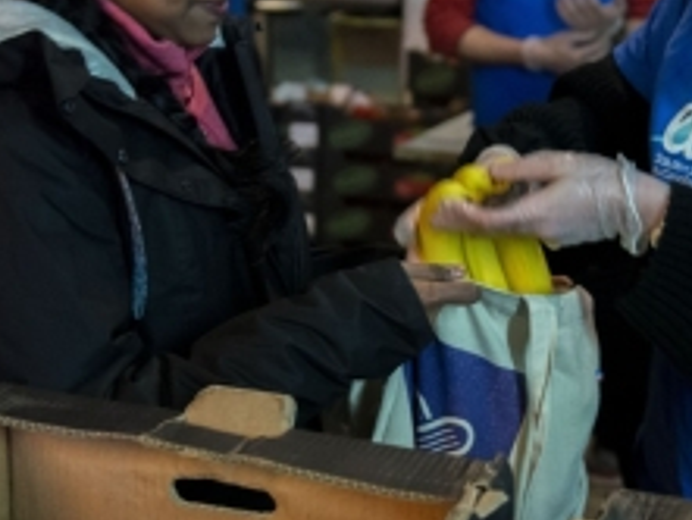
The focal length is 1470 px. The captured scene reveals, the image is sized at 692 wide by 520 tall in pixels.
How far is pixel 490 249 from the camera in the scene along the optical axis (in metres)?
1.50

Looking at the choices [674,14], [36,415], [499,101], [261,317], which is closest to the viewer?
[36,415]

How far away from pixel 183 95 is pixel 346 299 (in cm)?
38

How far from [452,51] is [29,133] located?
258cm

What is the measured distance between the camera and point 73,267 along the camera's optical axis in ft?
4.40

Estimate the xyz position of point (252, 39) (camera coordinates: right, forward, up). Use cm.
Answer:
(-11, 179, 27)

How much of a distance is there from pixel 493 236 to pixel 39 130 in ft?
1.50

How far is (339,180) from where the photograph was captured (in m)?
4.59

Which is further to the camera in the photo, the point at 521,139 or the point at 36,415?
the point at 521,139

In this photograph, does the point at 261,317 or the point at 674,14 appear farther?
the point at 674,14

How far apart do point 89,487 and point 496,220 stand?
481 millimetres

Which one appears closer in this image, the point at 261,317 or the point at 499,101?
the point at 261,317

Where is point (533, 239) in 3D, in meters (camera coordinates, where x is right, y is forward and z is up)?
(0.19, 1.48, 0.02)

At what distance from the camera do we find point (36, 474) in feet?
3.74

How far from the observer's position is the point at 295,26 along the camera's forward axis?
5811 millimetres

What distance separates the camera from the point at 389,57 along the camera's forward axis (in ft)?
19.3

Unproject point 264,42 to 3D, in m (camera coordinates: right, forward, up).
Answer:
(-0.31, 5.63, 0.84)

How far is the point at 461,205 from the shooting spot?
4.68 ft

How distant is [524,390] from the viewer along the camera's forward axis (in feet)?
4.60

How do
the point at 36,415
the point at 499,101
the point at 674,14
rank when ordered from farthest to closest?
the point at 499,101
the point at 674,14
the point at 36,415

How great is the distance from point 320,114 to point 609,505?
11.9 feet

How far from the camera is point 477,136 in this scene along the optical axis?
5.74ft

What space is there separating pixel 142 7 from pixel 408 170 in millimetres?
2980
